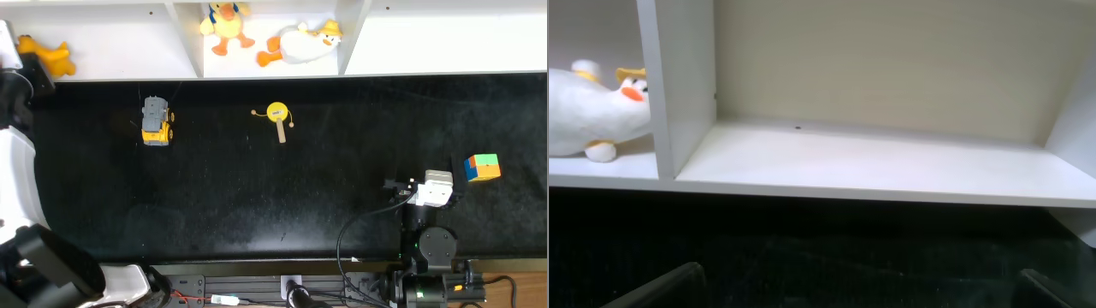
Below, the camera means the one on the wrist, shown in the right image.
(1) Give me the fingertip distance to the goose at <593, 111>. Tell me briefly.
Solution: The goose at <593, 111> sits 324 millimetres from the gripper's fingertips.
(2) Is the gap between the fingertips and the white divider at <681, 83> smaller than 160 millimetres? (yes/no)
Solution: no
